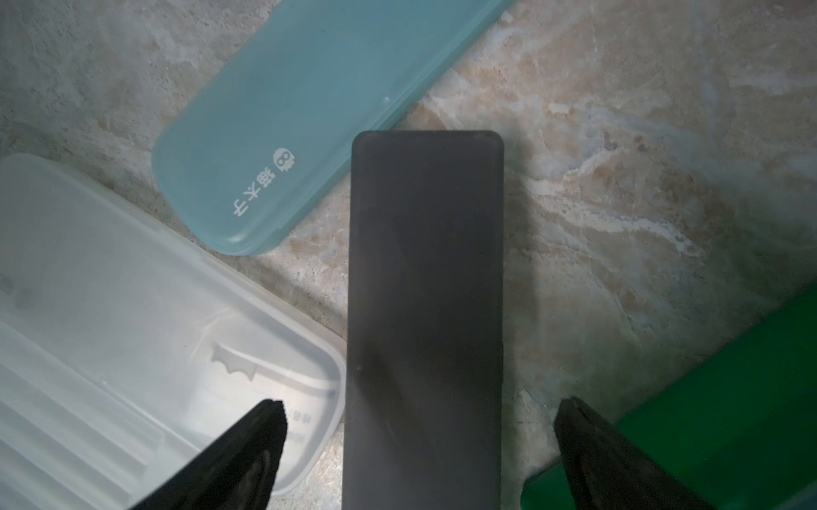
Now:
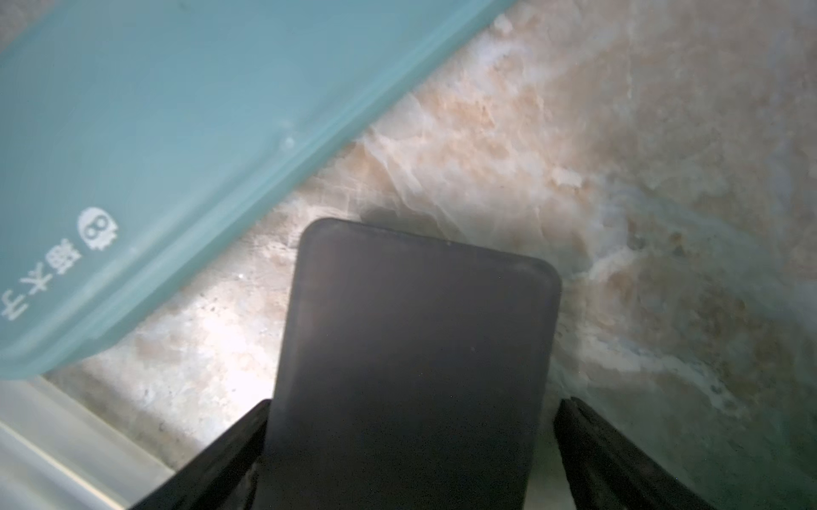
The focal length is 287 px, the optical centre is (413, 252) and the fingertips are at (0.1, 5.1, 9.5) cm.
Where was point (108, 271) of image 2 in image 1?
[290, 184]
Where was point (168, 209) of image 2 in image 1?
[320, 146]
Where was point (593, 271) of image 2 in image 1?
[583, 167]
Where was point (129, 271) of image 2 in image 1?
[298, 185]
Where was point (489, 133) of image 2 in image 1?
[504, 86]
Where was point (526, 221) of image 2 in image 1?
[534, 139]
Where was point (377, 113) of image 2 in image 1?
[431, 82]
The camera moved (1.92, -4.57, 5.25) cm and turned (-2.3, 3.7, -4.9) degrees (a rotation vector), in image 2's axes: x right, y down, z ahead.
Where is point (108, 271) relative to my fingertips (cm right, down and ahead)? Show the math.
In image 1: (290, 184)
Lens distortion: small
Without the rotation = (290, 184) rotated by (2.3, -3.7, 4.9) degrees = (273, 158)
Parallax in x = 273 - 108 = 165 px
Pixels from centre = 273 - 413 = -140 px
Depth = (focal length * move right - pixels from centre * move ahead) / parallax = (287 * 1.92 - (-140) * 5.25) / 165 = (551.04 - (-735)) / 165 = 1286.04 / 165 = 7.8 cm
Right of the camera = (x - centre x) * depth / focal length = (108 - 413) * 7.8 / 287 = -8.3 cm
Down from the camera = (y - centre y) * depth / focal length = (271 - 252) * 7.8 / 287 = 0.5 cm
Offset = (right, down, depth) - fingertips = (-8.3, 0.5, 7.8) - (0.1, 5.1, 9.5) = (-8.4, -4.6, -1.7) cm
Between the fingers? no
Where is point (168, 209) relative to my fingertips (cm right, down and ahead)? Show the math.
In image 1: (320, 146)
Lens distortion: small
Without the rotation = (320, 146) rotated by (2.3, -3.7, 4.9) degrees = (308, 121)
Parallax in x = 308 - 168 = 140 px
Pixels from centre = 308 - 413 = -105 px
Depth = (focal length * move right - pixels from centre * move ahead) / parallax = (287 * 1.92 - (-105) * 5.25) / 140 = (551.04 - (-551.25)) / 140 = 1102.29 / 140 = 7.9 cm
Right of the camera = (x - centre x) * depth / focal length = (168 - 413) * 7.9 / 287 = -6.7 cm
Down from the camera = (y - centre y) * depth / focal length = (209 - 252) * 7.9 / 287 = -1.2 cm
Offset = (right, down, depth) - fingertips = (-6.7, -1.2, 7.9) - (0.1, 5.1, 9.5) = (-6.8, -6.3, -1.6) cm
Between the fingers? no
